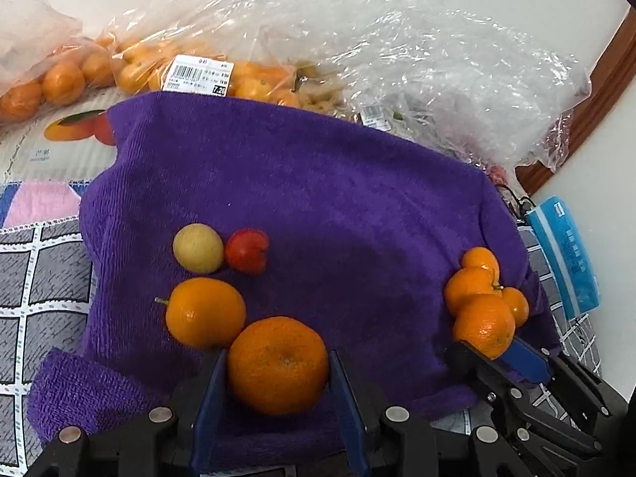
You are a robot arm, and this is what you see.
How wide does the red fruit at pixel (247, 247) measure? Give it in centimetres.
around 1.9 centimetres

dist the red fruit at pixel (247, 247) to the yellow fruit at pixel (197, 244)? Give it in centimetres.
around 2.4 centimetres

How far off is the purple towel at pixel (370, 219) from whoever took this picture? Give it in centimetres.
around 21.3 centimetres

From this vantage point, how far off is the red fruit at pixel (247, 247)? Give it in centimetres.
around 14.5 centimetres

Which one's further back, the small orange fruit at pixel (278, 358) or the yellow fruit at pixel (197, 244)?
the yellow fruit

